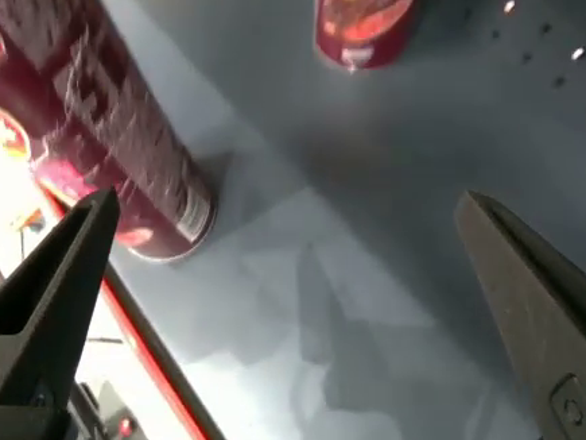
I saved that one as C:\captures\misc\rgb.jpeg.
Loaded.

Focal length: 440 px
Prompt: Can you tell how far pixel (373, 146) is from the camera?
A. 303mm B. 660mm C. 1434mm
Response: A. 303mm

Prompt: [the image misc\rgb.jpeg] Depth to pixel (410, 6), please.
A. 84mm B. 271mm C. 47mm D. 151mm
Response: B. 271mm

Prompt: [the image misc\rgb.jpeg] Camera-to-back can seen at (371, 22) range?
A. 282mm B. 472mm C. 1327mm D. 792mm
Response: A. 282mm

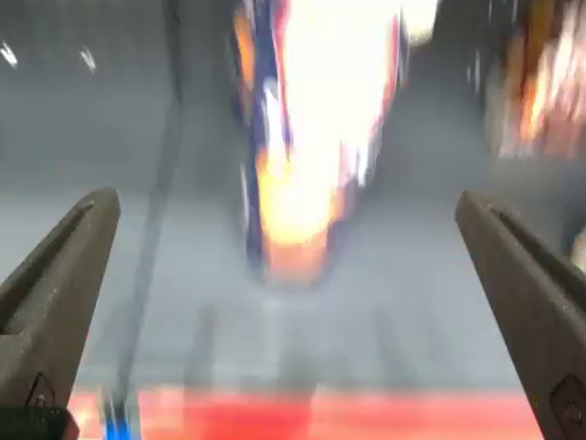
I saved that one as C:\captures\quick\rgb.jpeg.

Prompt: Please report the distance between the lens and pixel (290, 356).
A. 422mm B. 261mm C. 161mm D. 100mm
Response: B. 261mm

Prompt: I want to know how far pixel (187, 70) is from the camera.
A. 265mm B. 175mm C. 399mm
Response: C. 399mm

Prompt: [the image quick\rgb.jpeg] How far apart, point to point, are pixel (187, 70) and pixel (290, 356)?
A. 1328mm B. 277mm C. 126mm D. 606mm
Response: B. 277mm

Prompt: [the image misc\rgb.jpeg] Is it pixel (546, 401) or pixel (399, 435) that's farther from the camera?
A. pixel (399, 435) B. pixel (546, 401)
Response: A. pixel (399, 435)

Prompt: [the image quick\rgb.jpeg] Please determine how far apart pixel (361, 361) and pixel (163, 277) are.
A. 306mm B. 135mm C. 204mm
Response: B. 135mm

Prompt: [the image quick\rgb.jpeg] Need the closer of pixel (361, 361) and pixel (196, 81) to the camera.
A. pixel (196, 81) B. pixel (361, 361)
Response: B. pixel (361, 361)

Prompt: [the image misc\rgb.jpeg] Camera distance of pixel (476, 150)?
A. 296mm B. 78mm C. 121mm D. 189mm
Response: A. 296mm

